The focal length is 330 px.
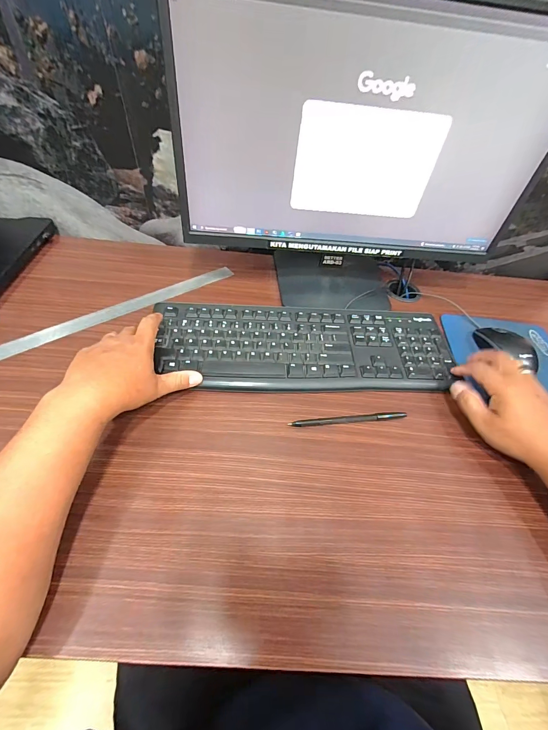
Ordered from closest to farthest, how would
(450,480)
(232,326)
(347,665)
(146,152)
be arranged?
(347,665), (450,480), (232,326), (146,152)

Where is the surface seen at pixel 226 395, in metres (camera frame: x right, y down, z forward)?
(-0.061, 0.039, 0.423)

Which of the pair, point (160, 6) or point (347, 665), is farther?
point (160, 6)

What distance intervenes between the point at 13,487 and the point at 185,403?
0.185 m

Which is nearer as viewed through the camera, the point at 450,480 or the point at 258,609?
the point at 258,609

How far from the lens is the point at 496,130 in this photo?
425 mm

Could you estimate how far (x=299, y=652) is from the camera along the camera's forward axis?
0.266m

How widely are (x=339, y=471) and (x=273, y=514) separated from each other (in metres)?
0.087

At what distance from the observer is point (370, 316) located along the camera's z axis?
0.510 metres

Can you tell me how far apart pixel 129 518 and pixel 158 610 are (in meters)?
0.085

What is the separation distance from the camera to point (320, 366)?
17.37 inches

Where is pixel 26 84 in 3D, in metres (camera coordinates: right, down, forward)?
(-0.358, -0.407, 0.473)

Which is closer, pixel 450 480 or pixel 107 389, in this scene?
pixel 107 389

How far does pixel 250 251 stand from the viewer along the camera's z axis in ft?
2.169

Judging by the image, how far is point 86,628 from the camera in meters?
0.263

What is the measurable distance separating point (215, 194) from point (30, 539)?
1.441 ft

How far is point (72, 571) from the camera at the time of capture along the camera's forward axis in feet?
0.947

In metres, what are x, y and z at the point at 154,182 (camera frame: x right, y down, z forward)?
(-0.210, -0.319, 0.571)

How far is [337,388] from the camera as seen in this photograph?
1.416 feet

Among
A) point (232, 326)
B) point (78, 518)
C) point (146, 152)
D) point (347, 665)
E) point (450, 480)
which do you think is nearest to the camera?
point (347, 665)

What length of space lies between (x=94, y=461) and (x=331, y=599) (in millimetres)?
275

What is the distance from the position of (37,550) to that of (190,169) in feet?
1.468

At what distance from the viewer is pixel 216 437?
38.1 cm
